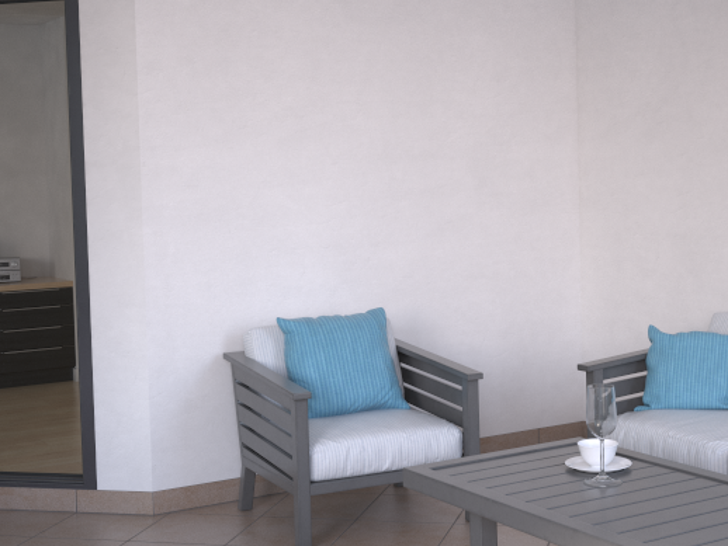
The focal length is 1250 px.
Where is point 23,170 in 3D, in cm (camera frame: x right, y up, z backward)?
(-262, 79, -969)

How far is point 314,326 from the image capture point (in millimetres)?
5116

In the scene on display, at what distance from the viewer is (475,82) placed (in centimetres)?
590

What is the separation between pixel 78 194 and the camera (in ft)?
17.0

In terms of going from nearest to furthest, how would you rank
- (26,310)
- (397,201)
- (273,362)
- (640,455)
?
(640,455) < (273,362) < (397,201) < (26,310)

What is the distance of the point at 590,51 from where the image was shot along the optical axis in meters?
6.09

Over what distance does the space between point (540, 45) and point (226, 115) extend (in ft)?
5.63

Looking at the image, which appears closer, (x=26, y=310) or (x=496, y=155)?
(x=496, y=155)

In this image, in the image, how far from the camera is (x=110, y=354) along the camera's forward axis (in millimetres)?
5210

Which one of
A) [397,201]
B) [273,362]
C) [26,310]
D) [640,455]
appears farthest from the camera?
[26,310]

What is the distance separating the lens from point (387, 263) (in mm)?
5710

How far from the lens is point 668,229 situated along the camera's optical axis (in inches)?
225

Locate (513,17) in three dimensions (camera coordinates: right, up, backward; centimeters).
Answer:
(73, 124, -599)

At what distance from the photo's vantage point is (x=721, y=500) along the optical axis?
3.41m

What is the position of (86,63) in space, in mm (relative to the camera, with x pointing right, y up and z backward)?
(-1137, 860, -5130)

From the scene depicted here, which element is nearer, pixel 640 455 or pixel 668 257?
pixel 640 455

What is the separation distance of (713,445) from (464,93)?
2.18m

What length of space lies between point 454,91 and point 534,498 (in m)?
2.78

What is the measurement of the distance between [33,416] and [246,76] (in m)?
3.62

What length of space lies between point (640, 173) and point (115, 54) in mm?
2473

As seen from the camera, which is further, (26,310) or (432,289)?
(26,310)

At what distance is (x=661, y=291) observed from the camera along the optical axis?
19.0 ft

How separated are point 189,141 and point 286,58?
582mm
